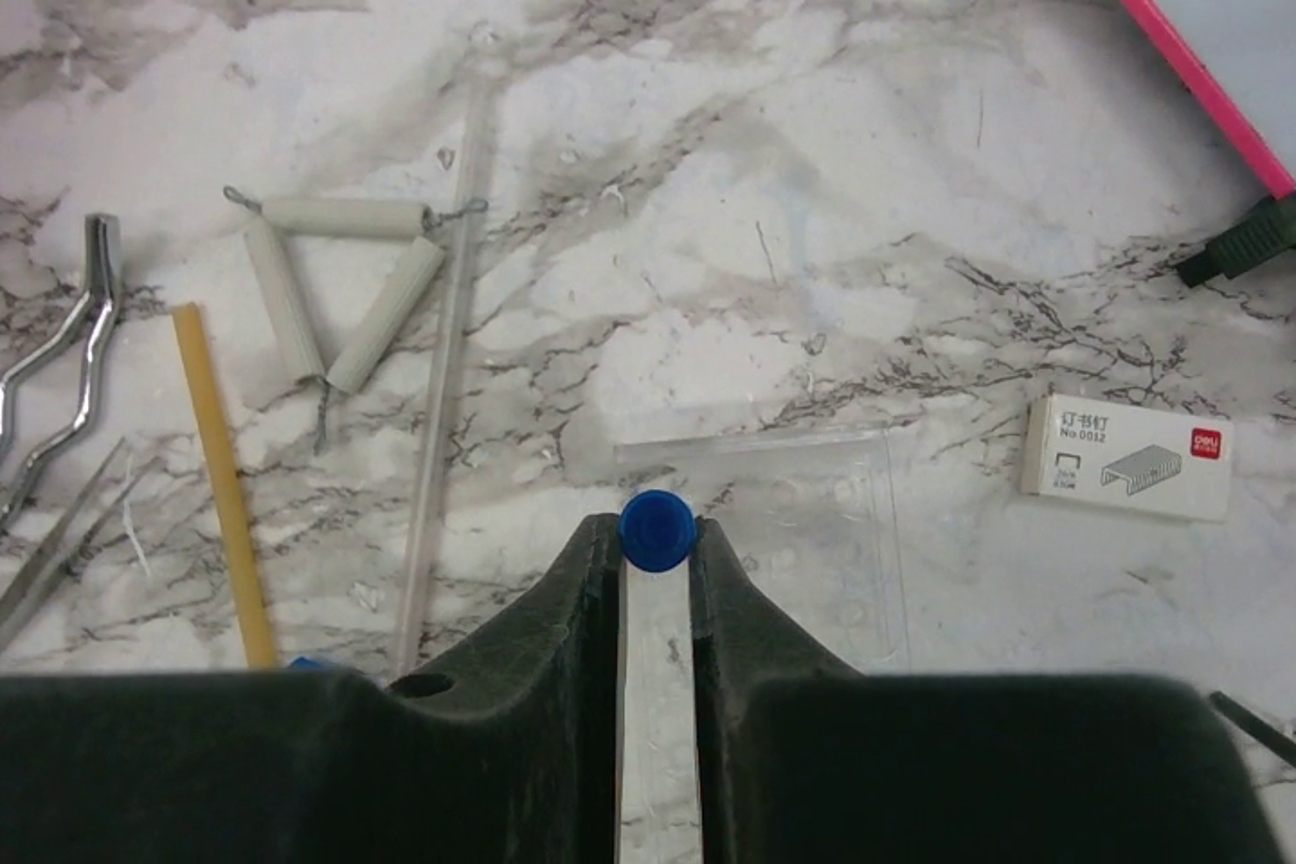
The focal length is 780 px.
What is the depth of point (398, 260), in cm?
25.6
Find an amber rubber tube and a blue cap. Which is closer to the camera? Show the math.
Amber rubber tube: pixel (186, 314), depth ≈ 25.3 cm
Blue cap: pixel (657, 531), depth ≈ 12.9 cm
Depths: 12.9 < 25.3
Answer: blue cap
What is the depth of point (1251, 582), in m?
0.24
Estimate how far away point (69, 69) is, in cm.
26.7
